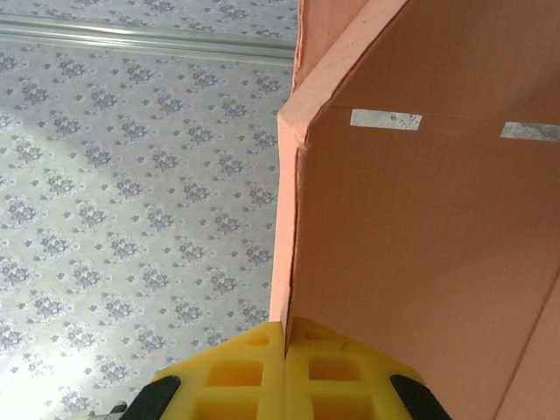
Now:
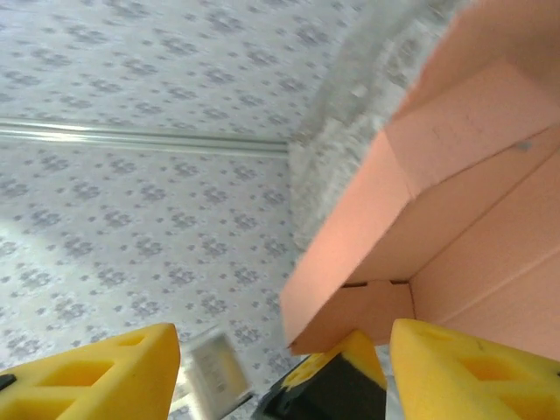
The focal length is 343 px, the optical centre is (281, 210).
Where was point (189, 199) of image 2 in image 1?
[206, 112]
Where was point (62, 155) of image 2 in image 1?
[79, 59]
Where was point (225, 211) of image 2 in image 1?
[244, 126]
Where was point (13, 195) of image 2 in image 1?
[35, 101]
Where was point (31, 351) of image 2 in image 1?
[61, 249]
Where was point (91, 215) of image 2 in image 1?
[109, 125]
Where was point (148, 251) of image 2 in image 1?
[164, 164]
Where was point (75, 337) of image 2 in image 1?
[97, 241]
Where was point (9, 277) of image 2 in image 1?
[37, 181]
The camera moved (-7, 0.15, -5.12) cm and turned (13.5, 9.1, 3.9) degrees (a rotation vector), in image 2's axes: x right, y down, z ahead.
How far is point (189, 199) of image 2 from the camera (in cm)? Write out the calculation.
Same point in image 1: (206, 112)
Lens distortion: small
With the camera's turn undone = (206, 112) rotated by (-13.5, -9.1, -3.9) degrees = (146, 200)
Disparity in x = 146 - 189 = -43 px
Pixels from centre = 146 - 281 = -135 px
Depth = (focal length × move right - pixels from centre × move ahead) / disparity = (343 × (-7) - (-135) × (-5.12)) / (-43) = (-2401 - 691.2) / (-43) = -3092.2 / (-43) = 71.9 cm
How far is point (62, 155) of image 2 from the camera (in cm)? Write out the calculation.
Same point in image 1: (79, 59)
Lens distortion: small
With the camera's turn undone = (79, 59) rotated by (-13.5, -9.1, -3.9) degrees = (8, 153)
Disparity in x = 8 - 62 = -54 px
Pixels from centre = 8 - 281 = -273 px
Depth = (focal length × move right - pixels from centre × move ahead) / disparity = (343 × (-7) - (-273) × (-5.12)) / (-54) = (-2401 - 1397.76) / (-54) = -3798.76 / (-54) = 70.3 cm
